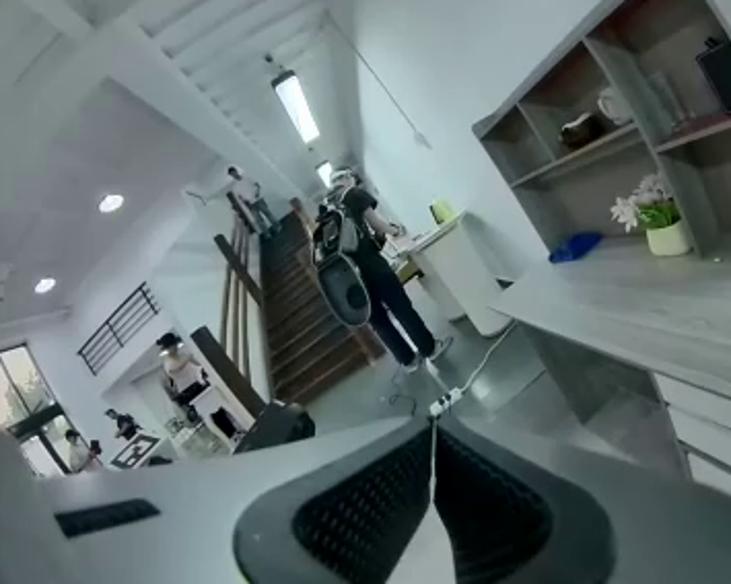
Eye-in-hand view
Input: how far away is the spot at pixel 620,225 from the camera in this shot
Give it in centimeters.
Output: 75.7 cm
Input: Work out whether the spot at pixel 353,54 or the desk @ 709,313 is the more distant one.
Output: The spot at pixel 353,54
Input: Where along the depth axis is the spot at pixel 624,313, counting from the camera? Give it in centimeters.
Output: 51.5 cm
